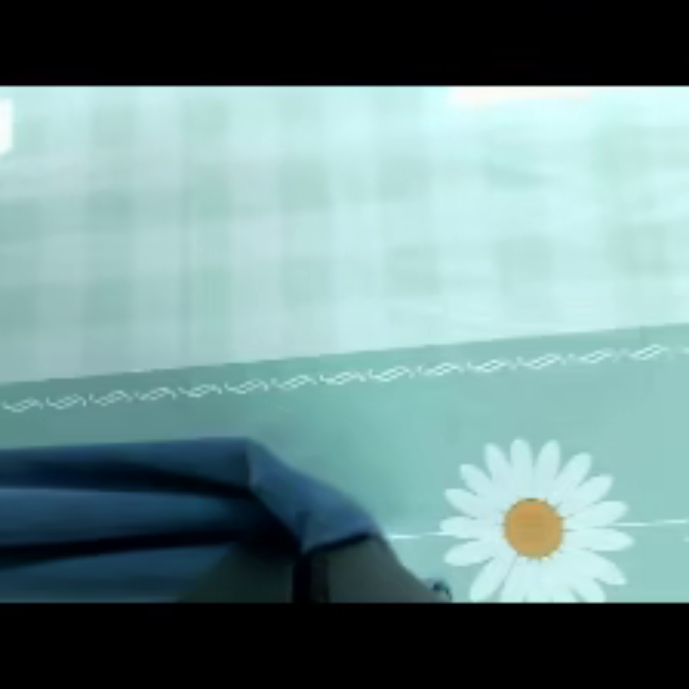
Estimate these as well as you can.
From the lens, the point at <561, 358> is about 50.3 cm away.
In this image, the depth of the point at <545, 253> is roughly 52.4 cm.
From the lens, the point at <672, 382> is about 48.9 cm away.
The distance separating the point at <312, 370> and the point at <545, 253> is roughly 19.4 cm.
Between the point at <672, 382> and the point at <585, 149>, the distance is 18.9 cm.
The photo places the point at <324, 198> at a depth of 55.6 cm.
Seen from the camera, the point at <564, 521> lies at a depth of 47.5 cm.
